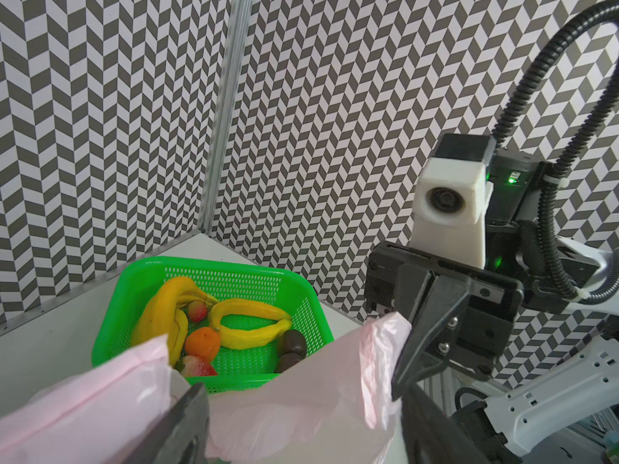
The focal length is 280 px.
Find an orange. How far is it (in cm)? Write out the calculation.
Position in the image: (203, 340)
Edges: (187, 336), (219, 348)
Span in the image = sqrt((219 - 187)**2 + (348 - 336)**2) = 34 px
Physical span ~ 5.9 cm
Depth = focal length * physical span / span in the image = 280 * 5.9 / 34 = 48.6 cm
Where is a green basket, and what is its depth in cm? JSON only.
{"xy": [279, 287], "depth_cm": 65.4}
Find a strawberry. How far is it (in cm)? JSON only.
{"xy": [195, 366], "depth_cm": 44.8}
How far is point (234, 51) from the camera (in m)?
0.67
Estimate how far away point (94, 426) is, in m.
0.07
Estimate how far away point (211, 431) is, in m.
0.13
